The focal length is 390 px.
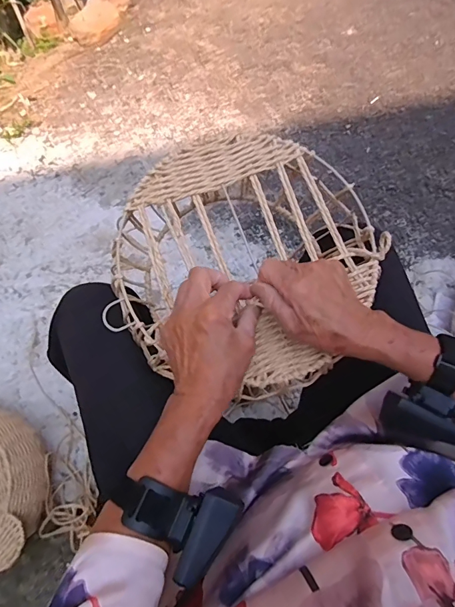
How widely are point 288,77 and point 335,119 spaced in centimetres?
28.8

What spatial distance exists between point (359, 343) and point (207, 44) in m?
1.643

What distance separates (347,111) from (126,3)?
40.19 inches

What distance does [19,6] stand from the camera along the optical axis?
1.419m

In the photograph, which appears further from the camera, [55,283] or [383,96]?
[383,96]

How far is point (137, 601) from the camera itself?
26.9 centimetres

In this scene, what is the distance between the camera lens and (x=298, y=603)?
0.228 metres

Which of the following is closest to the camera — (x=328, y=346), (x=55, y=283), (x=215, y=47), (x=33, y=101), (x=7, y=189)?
(x=328, y=346)

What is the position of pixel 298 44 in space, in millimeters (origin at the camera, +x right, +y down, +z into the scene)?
(291, -1062, 1588)

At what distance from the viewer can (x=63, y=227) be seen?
1.100m

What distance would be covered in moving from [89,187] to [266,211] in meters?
0.897

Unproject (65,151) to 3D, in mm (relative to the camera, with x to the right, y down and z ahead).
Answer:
(-518, -488, 1240)

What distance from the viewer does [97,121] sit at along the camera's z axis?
4.287 feet

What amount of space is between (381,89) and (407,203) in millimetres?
579

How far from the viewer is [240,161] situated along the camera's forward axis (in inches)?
17.51

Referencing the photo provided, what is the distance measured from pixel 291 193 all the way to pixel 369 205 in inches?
33.64

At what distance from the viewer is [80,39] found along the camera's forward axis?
1476 millimetres

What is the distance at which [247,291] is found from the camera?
1.276ft

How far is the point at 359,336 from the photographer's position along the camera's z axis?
1.148ft

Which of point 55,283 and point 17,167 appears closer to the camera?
point 55,283

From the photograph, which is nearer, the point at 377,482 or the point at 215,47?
the point at 377,482

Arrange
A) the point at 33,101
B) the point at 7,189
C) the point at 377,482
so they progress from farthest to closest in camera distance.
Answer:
the point at 33,101, the point at 7,189, the point at 377,482

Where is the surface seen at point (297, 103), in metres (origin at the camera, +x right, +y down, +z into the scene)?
(0.254, -0.730, 1.411)
